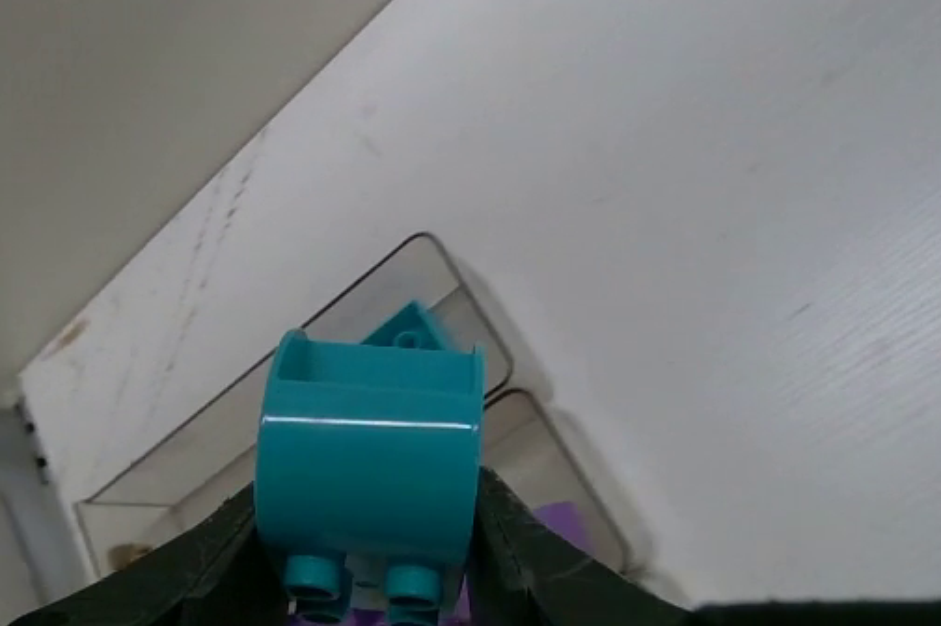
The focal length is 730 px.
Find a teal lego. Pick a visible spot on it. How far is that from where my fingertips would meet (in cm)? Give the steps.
Where the fingertips would meet: at (375, 481), depth ~ 14.9 cm
Teal lego: at (371, 423), depth ~ 10.9 cm
Ahead = object depth - fingertip depth = 10.9 - 14.9 = -4.0 cm
Right of the fingertips ~ 0.1 cm
Down from the fingertips ~ -1.3 cm
Straight-line distance = sqrt(ahead**2 + right**2 + down**2) = sqrt((-4.0)**2 + 0.1**2 + (-1.3)**2) = 4.2 cm
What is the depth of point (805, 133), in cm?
29.5
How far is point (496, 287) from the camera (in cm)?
34.8
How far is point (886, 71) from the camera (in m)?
0.285
